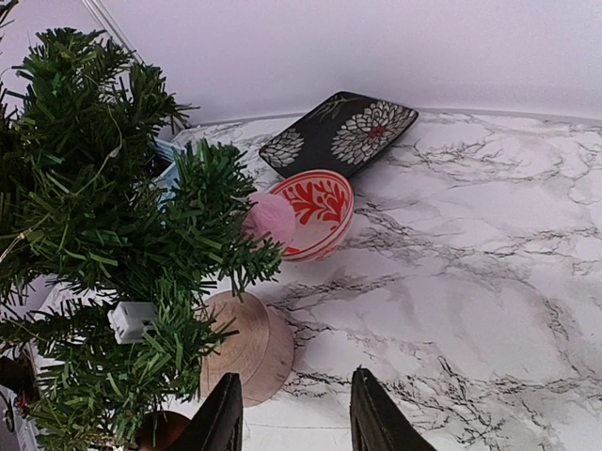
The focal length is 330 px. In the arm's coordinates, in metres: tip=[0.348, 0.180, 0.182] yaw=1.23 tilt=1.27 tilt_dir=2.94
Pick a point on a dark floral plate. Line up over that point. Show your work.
Dark floral plate: at (352, 127)
Where the gripper would land: (387, 435)
Error right in the image ≈ 0.033 m (measured parallel to the ground, though from here the point appears left of the landing spot)
Error up in the image ≈ 0.411 m
Image right, in the arm's axes = (cos(yaw), sin(yaw)) = (cos(1.23), sin(1.23)) = (0.334, 0.942)
Image up, in the arm's axes = (-sin(yaw), cos(yaw)) = (-0.942, 0.334)
Move = error right * image right + error up * image up = 0.033 * (0.334, 0.942) + 0.411 * (-0.942, 0.334) = (-0.376, 0.168) m
Goal = tip + move = (0.348, 0.180) + (-0.376, 0.168) = (-0.028, 0.348) m
Length of the move = sqrt((-0.376)^2 + 0.168^2) = 0.412 m
Already lined up (within 0.02 m)? 0.412 >= 0.02, so no
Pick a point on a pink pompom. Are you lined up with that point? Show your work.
Pink pompom: at (270, 216)
Where the gripper would land: (387, 435)
Error right in the image ≈ -0.049 m
Error up in the image ≈ 0.162 m
Image right, in the arm's axes = (cos(yaw), sin(yaw)) = (cos(1.23), sin(1.23)) = (0.334, 0.942)
Image up, in the arm's axes = (-sin(yaw), cos(yaw)) = (-0.942, 0.334)
Move = error right * image right + error up * image up = -0.049 * (0.334, 0.942) + 0.162 * (-0.942, 0.334) = (-0.169, 0.008) m
Goal = tip + move = (0.348, 0.180) + (-0.169, 0.008) = (0.179, 0.188) m
Length of the move = sqrt((-0.169)^2 + 0.008^2) = 0.169 m
Lined up (within 0.02 m)? 0.169 >= 0.02, so no
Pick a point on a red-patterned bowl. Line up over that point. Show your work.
Red-patterned bowl: at (321, 194)
Where the gripper would land: (387, 435)
Error right in the image ≈ -0.025 m
Error up in the image ≈ 0.255 m
Image right, in the arm's axes = (cos(yaw), sin(yaw)) = (cos(1.23), sin(1.23)) = (0.334, 0.942)
Image up, in the arm's axes = (-sin(yaw), cos(yaw)) = (-0.942, 0.334)
Move = error right * image right + error up * image up = -0.025 * (0.334, 0.942) + 0.255 * (-0.942, 0.334) = (-0.249, 0.062) m
Goal = tip + move = (0.348, 0.180) + (-0.249, 0.062) = (0.099, 0.242) m
Length of the move = sqrt((-0.249)^2 + 0.062^2) = 0.257 m
Already lined up (within 0.02 m)? 0.257 >= 0.02, so no
